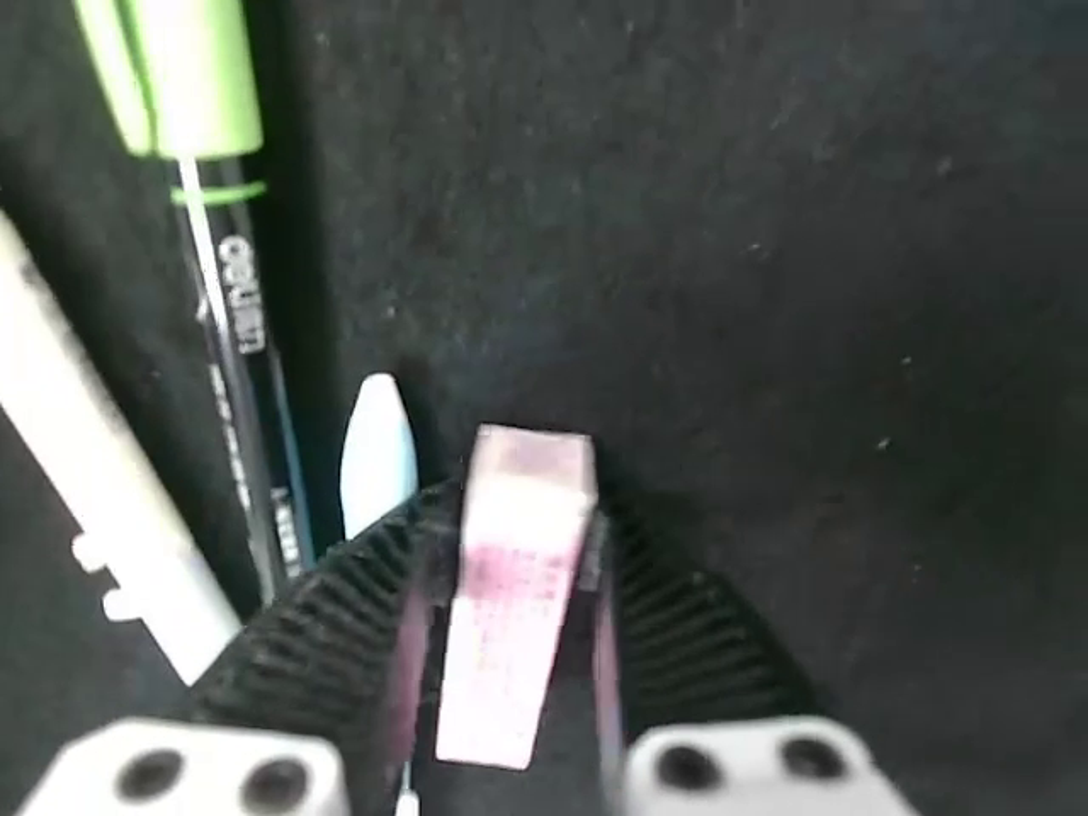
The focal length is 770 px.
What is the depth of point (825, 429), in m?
0.115
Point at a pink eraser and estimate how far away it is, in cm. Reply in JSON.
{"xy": [502, 653], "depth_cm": 12.7}
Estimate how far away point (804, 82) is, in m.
0.092
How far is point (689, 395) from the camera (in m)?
0.114
